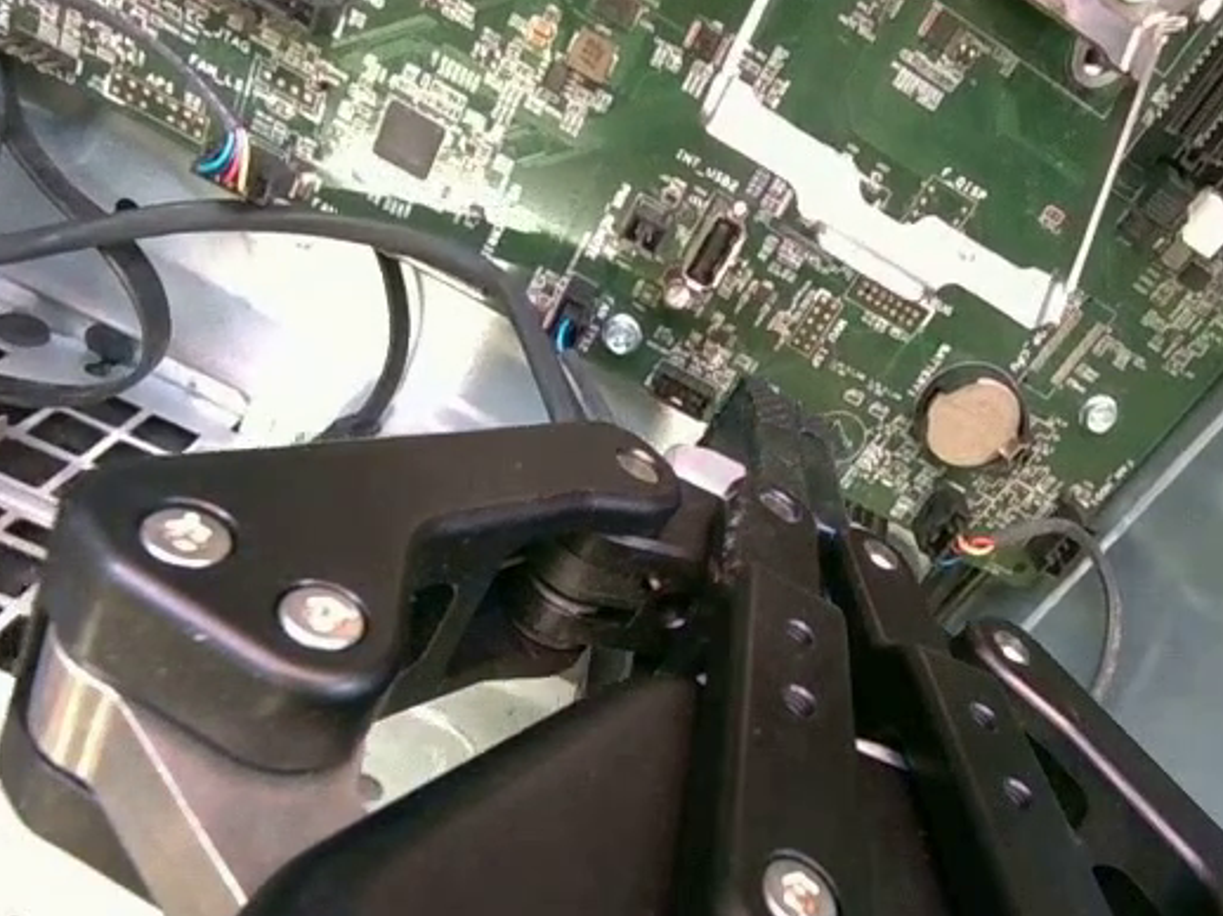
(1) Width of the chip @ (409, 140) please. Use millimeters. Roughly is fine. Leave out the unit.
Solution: 11
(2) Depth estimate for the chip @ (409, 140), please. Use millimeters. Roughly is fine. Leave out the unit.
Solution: 172
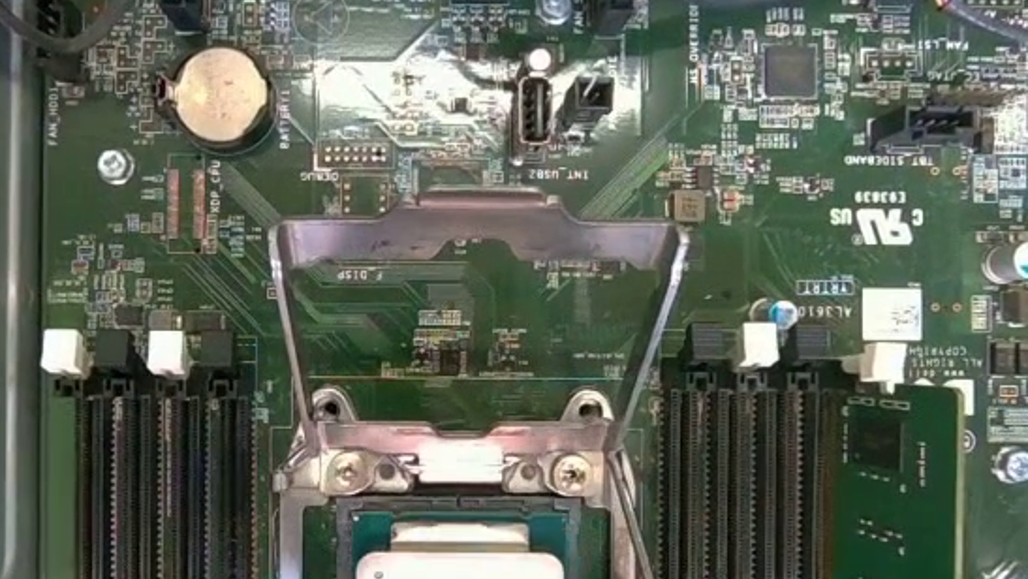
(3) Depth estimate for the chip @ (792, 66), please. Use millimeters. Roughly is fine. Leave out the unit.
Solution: 161
